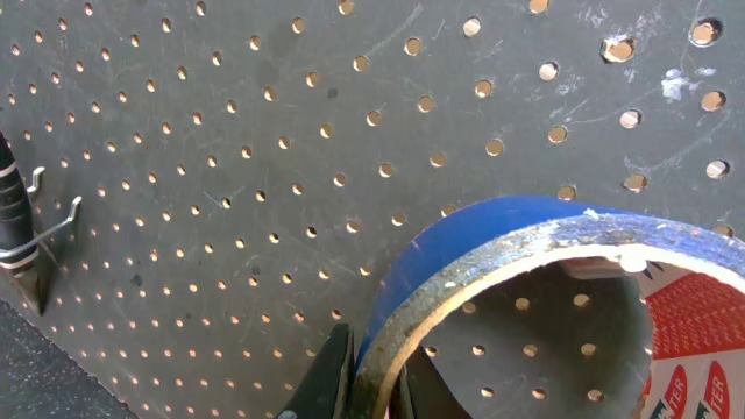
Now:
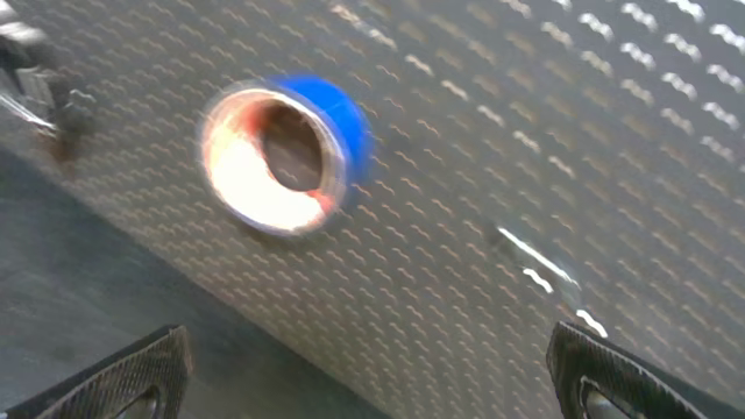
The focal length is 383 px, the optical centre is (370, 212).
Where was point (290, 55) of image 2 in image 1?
[449, 137]
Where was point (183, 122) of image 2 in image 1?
[228, 248]
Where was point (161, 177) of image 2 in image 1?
[183, 329]
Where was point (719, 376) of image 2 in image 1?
out of view
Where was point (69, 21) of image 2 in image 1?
[59, 92]
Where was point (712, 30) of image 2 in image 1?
out of view
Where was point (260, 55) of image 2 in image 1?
[385, 137]
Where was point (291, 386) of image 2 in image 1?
out of view
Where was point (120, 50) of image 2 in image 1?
[134, 133]
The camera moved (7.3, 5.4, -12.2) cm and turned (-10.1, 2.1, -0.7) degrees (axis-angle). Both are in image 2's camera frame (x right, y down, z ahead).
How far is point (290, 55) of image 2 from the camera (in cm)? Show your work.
In image 1: (449, 137)
Lens distortion: small
Without the rotation = (449, 137) rotated by (10.1, -2.1, 0.7) degrees = (440, 65)
Disparity in x = 440 − 290 = 150 px
Pixels from centre = 440 − 370 = 70 px
Depth = (focal length × move right − pixels from centre × move ahead) ÷ disparity = (383 × 7.3 − 70 × (-12.2)) ÷ 150 = (2795.9 − (-854)) ÷ 150 = 3649.9 ÷ 150 = 24.3 cm
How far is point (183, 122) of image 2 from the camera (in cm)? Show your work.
In image 1: (228, 248)
Lens distortion: small
Without the rotation = (228, 248) rotated by (10.1, -2.1, 0.7) degrees = (212, 178)
Disparity in y = 178 − 122 = 56 px
Pixels from centre = 178 − 212 = -34 px
Depth = (focal length × move down − pixels from centre × move ahead) ÷ disparity = (383 × 5.4 − (-34) × (-12.2)) ÷ 56 = (2068.2 − 414.8) ÷ 56 = 1653.4 ÷ 56 = 29.5 cm
